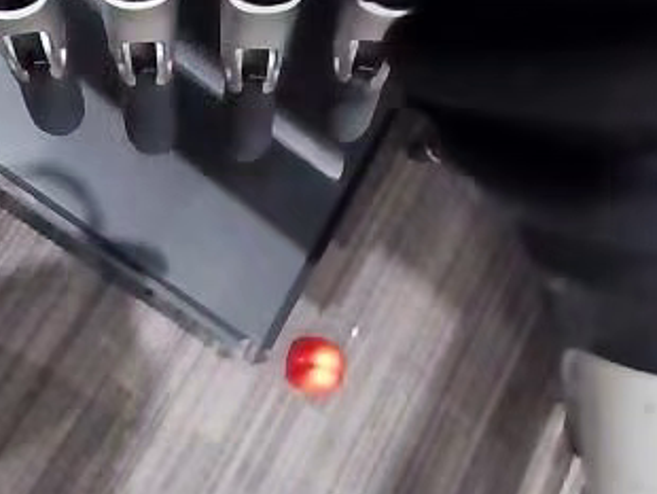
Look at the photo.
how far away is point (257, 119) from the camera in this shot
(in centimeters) Estimated at 17.0cm.
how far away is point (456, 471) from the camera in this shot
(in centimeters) Estimated at 78.8cm.
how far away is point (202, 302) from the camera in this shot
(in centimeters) Estimated at 50.7cm.
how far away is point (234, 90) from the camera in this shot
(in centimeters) Estimated at 16.1cm.
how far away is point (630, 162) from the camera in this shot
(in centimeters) Estimated at 7.4cm.
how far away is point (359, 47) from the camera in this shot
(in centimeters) Estimated at 13.7cm.
